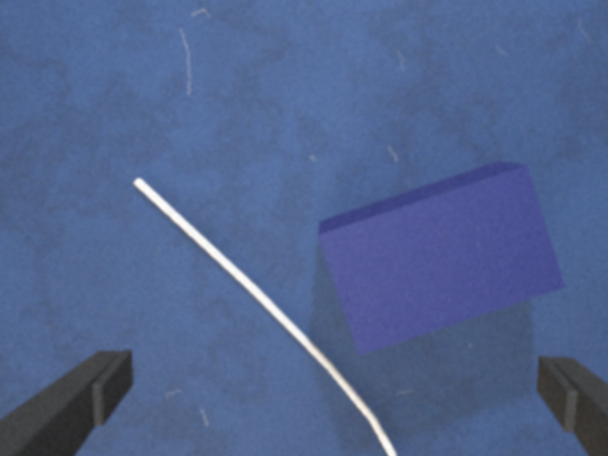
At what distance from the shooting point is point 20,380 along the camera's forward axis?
0.263m

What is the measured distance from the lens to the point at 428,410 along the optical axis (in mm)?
255

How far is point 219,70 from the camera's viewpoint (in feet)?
0.765

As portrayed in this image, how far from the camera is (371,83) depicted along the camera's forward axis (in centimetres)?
23.0

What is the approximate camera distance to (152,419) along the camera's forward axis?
0.263m

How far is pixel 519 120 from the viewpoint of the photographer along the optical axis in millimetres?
230
